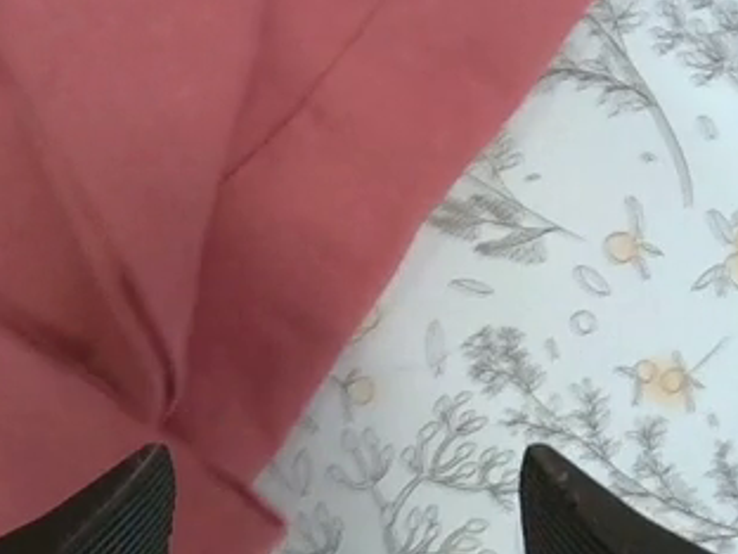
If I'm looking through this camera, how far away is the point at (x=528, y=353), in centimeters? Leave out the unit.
24.9
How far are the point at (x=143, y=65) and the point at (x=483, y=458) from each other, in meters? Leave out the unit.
0.130
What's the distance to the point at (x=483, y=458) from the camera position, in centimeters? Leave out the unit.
24.6
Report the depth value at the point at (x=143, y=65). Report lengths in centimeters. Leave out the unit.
21.6
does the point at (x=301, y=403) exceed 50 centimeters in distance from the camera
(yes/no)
No.
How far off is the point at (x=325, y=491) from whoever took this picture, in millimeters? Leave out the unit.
237
